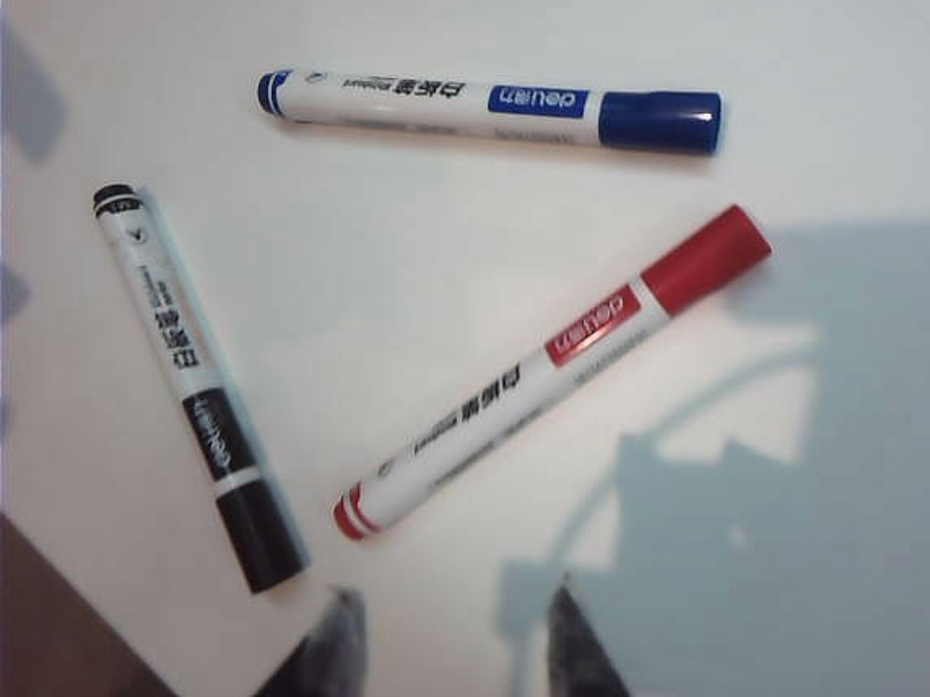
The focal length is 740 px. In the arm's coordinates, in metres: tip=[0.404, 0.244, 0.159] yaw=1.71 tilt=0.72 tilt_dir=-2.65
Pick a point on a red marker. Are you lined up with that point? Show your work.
Red marker: pixel (727, 246)
Spot straight below the gripper: (622, 488)
Offset right in the image ≈ 0.029 m
Offset up in the image ≈ 0.065 m
Image right, in the arm's axes = (cos(yaw), sin(yaw)) = (cos(1.71), sin(1.71)) = (-0.139, 0.990)
Image up, in the arm's axes = (-sin(yaw), cos(yaw)) = (-0.990, -0.139)
Move = offset right * image right + offset up * image up = 0.029 * (-0.139, 0.990) + 0.065 * (-0.990, -0.139) = (-0.068, 0.020) m
New position = tip + move = (0.404, 0.244) + (-0.068, 0.020) = (0.336, 0.264) m
Distance to move = sqrt((-0.068)^2 + 0.020^2) = 0.071 m
Lined up (within 0.02 m)? 0.071 >= 0.02, so no
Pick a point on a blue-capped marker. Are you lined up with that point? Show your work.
Blue-capped marker: pixel (673, 121)
Spot straight below the gripper: (622, 488)
Offset right in the image ≈ 0.016 m
Offset up in the image ≈ 0.098 m
Image right, in the arm's axes = (cos(yaw), sin(yaw)) = (cos(1.71), sin(1.71)) = (-0.139, 0.990)
Image up, in the arm's axes = (-sin(yaw), cos(yaw)) = (-0.990, -0.139)
Move = offset right * image right + offset up * image up = 0.016 * (-0.139, 0.990) + 0.098 * (-0.990, -0.139) = (-0.099, 0.002) m
New position = tip + move = (0.404, 0.244) + (-0.099, 0.002) = (0.305, 0.246) m
Distance to move = sqrt((-0.099)^2 + 0.002^2) = 0.099 m
Lined up (within 0.02 m)? 0.099 >= 0.02, so no
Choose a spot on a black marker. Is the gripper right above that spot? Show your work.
Black marker: pixel (257, 530)
Spot straight below the gripper: (622, 488)
Offset right in the image ≈ -0.110 m
Offset up in the image ≈ -0.017 m
Image right, in the arm's axes = (cos(yaw), sin(yaw)) = (cos(1.71), sin(1.71)) = (-0.139, 0.990)
Image up, in the arm's axes = (-sin(yaw), cos(yaw)) = (-0.990, -0.139)
Move = offset right * image right + offset up * image up = -0.110 * (-0.139, 0.990) + (-0.017) * (-0.990, -0.139) = (0.032, -0.107) m
New position = tip + move = (0.404, 0.244) + (0.032, -0.107) = (0.436, 0.137) m
Distance to move = sqrt(0.032^2 + (-0.107)^2) = 0.112 m
Lined up (within 0.02 m)? 0.112 >= 0.02, so no
